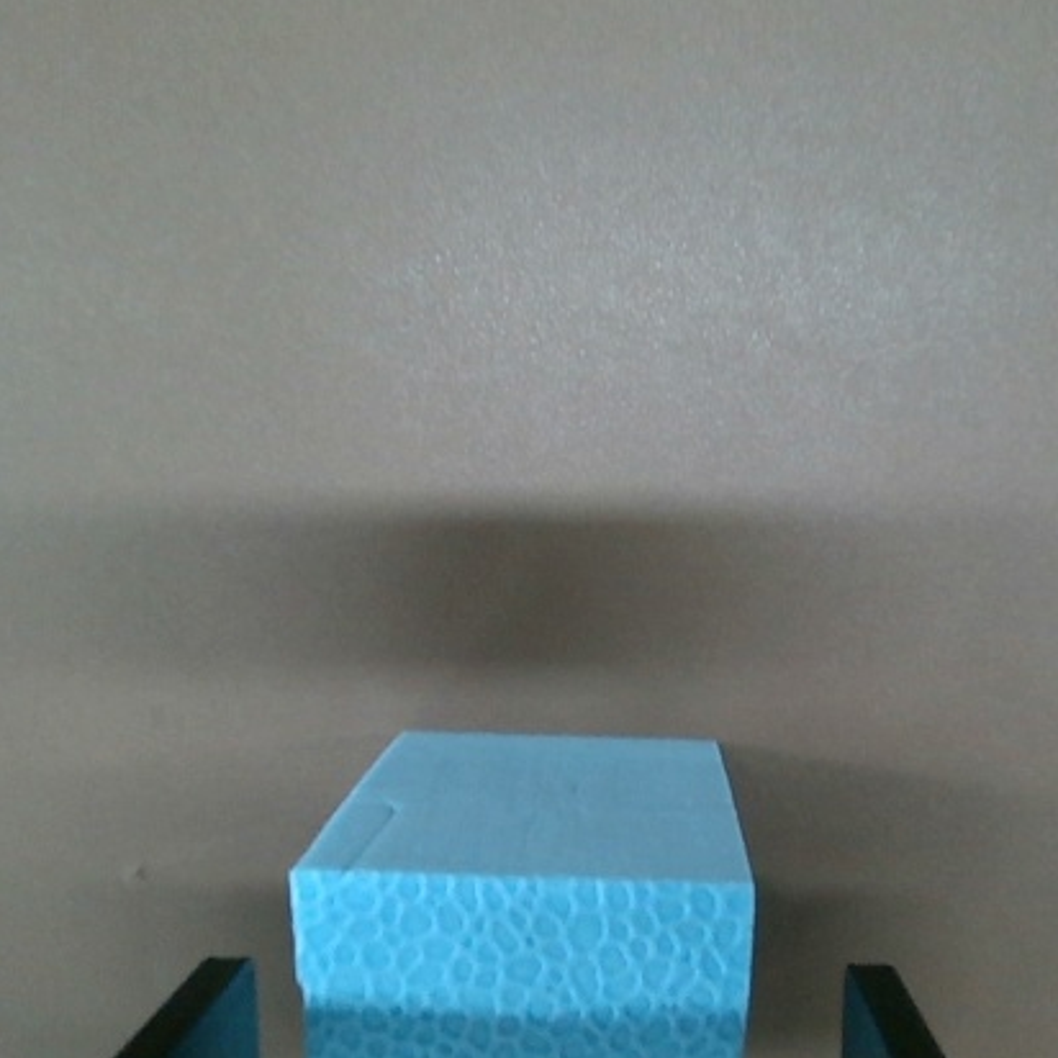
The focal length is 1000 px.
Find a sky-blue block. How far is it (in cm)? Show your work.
Pixel: (525, 905)
Opposite edges: (299, 971), (748, 971)
Apparent span = 748 − 299 = 449 px
Actual span ≈ 6.1 cm
Distance from the camera = focal length × actual span ÷ apparent span = 1000 × 6.1 ÷ 449 = 13.6 cm
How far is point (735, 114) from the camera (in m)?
0.17
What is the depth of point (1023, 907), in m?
0.20
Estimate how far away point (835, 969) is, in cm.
20.1
